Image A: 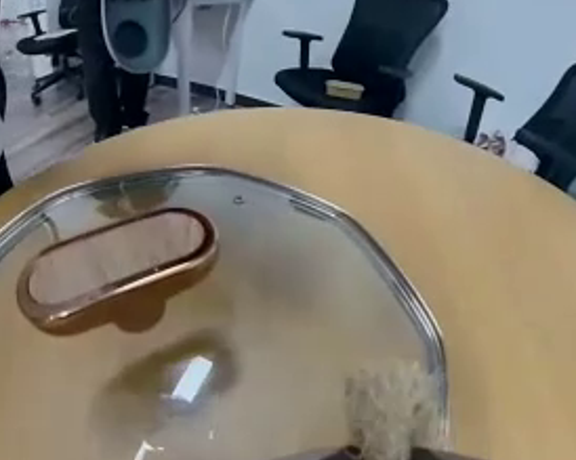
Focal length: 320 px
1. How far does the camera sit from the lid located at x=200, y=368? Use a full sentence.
Seen from the camera, the lid located at x=200, y=368 lies at a depth of 15.3 centimetres.
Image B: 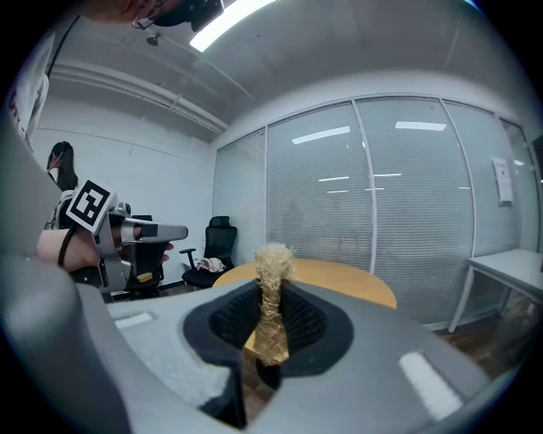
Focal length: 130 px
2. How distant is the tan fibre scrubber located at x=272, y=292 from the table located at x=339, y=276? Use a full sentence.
Going straight from the table located at x=339, y=276 to the tan fibre scrubber located at x=272, y=292 covers 82.3 centimetres.
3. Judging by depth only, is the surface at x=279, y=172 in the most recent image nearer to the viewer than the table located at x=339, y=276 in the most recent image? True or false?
False
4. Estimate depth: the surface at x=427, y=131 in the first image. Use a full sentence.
The surface at x=427, y=131 in the first image sits 46.6 centimetres from the camera.
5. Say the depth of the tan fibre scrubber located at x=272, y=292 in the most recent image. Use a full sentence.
The camera sees the tan fibre scrubber located at x=272, y=292 in the most recent image at a depth of 9.8 centimetres.
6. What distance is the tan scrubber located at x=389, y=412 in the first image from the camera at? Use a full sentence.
Looking through the camera, the tan scrubber located at x=389, y=412 in the first image is about 9.1 centimetres away.
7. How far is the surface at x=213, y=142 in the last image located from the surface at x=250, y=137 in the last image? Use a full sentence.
The straight-line distance between the surface at x=213, y=142 in the last image and the surface at x=250, y=137 in the last image is 106.0 centimetres.
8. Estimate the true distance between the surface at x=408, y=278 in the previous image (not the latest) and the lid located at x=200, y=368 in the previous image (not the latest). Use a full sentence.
Going straight from the surface at x=408, y=278 in the previous image (not the latest) to the lid located at x=200, y=368 in the previous image (not the latest) covers 13.9 centimetres.
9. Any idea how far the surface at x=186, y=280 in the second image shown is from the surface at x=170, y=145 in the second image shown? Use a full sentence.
The straight-line distance between the surface at x=186, y=280 in the second image shown and the surface at x=170, y=145 in the second image shown is 205.6 centimetres.
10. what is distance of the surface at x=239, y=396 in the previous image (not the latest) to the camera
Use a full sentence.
Along the camera's viewing axis, the surface at x=239, y=396 in the previous image (not the latest) is 14.4 centimetres out.
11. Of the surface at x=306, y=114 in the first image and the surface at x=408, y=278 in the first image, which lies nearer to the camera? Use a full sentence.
From the camera's viewpoint, the closer of the surface at x=306, y=114 in the first image and the surface at x=408, y=278 in the first image is the surface at x=408, y=278 in the first image.
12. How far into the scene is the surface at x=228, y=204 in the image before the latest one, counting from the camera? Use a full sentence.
Relative to the camera, the surface at x=228, y=204 in the image before the latest one sits at a depth of 25.0 centimetres.
